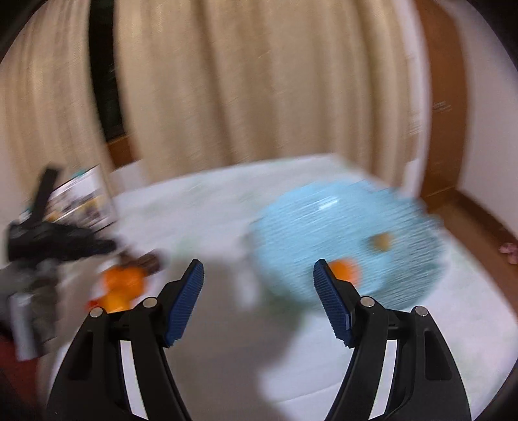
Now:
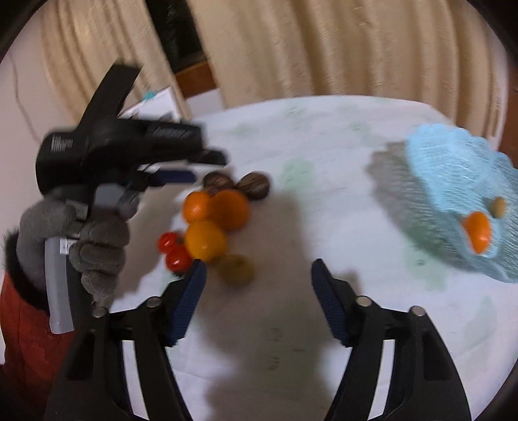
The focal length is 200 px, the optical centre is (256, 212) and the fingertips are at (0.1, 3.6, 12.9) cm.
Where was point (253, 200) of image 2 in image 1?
[151, 274]
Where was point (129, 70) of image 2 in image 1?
[54, 174]
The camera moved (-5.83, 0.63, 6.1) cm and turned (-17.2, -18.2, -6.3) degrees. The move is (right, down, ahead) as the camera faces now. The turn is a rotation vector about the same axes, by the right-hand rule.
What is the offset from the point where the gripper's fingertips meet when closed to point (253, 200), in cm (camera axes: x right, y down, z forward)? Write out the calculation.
Same point in image 1: (151, 274)
Lens distortion: too large to triangulate
Depth ~ 21.6 cm
Right of the camera = (x - centre x) * depth / focal length = (253 - 256) * 21.6 / 200 = -0.3 cm
Down from the camera = (y - centre y) * depth / focal length = (200 - 212) * 21.6 / 200 = -1.3 cm
Offset = (right, down, depth) - fingertips = (-0.3, -1.3, 21.6) - (0.1, 3.6, 12.9) = (-0.4, -4.9, 8.7) cm
Would the fingertips close on that exact spot? no
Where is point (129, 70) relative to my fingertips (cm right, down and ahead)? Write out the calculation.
Same point in image 1: (54, 174)
Lens distortion: too large to triangulate
Depth ~ 11.3 cm
Right of the camera ~ -11.1 cm
Down from the camera ~ -12.4 cm
Offset = (right, down, depth) - fingertips = (-11.1, -12.4, 11.3) - (0.1, 3.6, 12.9) = (-11.2, -16.0, -1.6) cm
Would the fingertips close on that exact spot? no
